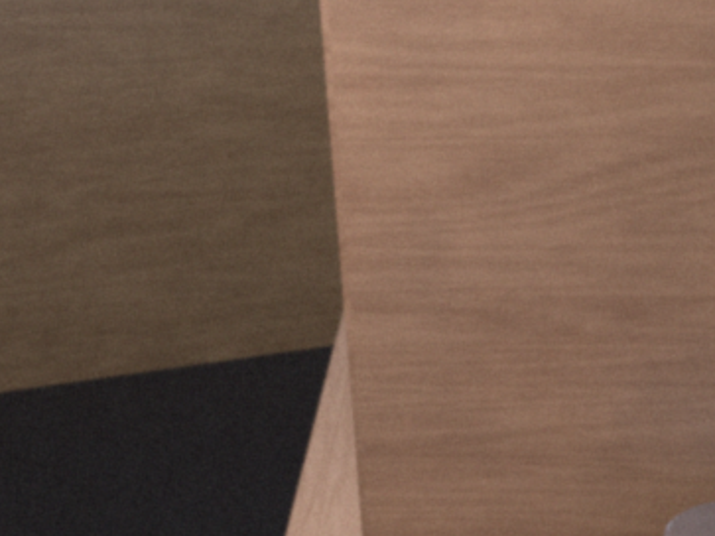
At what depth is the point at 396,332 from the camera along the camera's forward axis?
1.763 feet

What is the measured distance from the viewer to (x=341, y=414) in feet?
2.877

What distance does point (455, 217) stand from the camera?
0.517m

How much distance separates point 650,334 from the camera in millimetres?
521

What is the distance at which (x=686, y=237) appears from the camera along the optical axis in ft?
1.656

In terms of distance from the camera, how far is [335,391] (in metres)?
0.921

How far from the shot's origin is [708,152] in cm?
49.2
